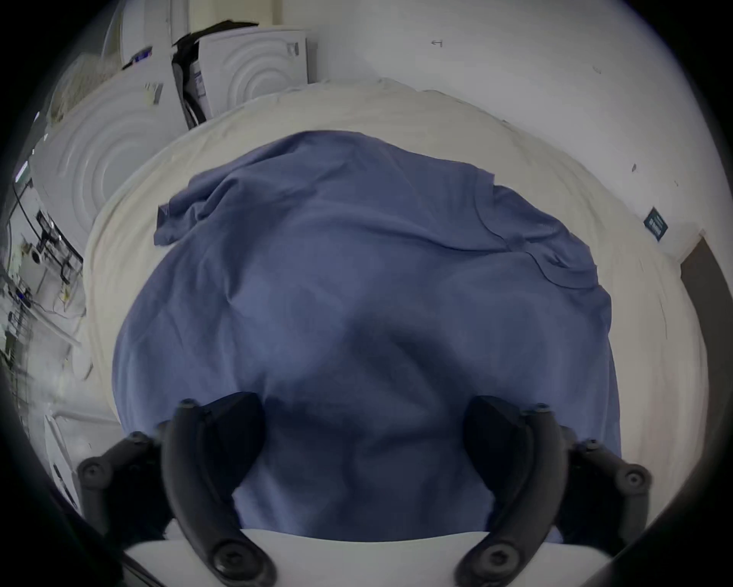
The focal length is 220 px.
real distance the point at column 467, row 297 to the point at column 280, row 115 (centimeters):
43.2
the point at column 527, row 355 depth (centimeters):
12.9
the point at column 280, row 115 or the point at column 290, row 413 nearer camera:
point at column 290, row 413
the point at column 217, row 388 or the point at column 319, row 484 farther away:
point at column 217, row 388
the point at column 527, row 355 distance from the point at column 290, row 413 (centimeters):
17.2
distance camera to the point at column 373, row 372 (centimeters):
13.2
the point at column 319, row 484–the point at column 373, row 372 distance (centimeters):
8.3
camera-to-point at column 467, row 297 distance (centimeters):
15.1
